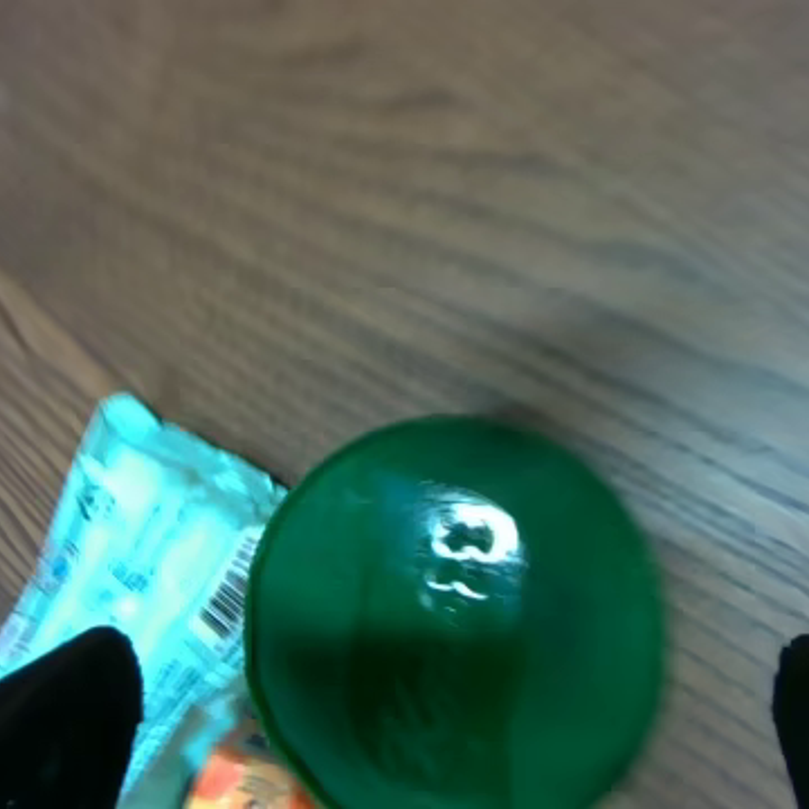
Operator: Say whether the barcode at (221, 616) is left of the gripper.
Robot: yes
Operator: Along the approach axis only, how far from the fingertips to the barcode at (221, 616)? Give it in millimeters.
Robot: 67
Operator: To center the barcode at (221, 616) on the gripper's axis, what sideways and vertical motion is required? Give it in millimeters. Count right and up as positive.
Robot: [-59, -50]
